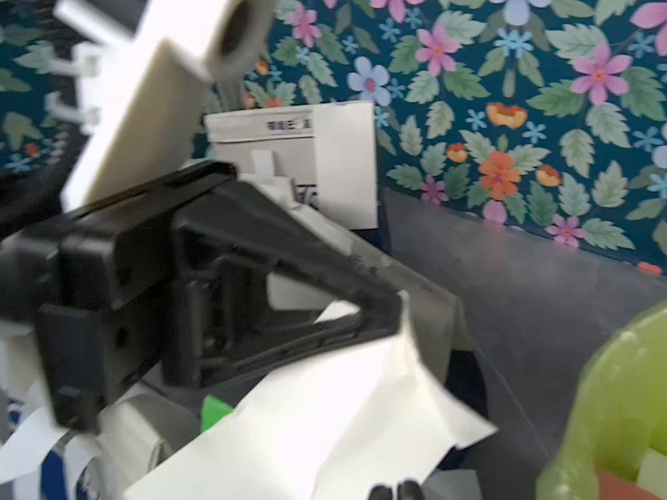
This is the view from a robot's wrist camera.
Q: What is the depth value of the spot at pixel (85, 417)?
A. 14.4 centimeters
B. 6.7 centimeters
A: A.
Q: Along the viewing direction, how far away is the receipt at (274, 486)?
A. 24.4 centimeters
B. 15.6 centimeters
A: B.
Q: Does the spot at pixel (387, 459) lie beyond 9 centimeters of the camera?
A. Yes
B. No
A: A.
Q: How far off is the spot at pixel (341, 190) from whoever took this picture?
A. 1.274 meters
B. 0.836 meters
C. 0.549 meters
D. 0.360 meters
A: C.
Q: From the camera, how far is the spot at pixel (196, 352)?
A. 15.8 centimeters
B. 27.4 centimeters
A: A.
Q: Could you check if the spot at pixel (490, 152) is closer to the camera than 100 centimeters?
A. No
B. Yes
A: B.
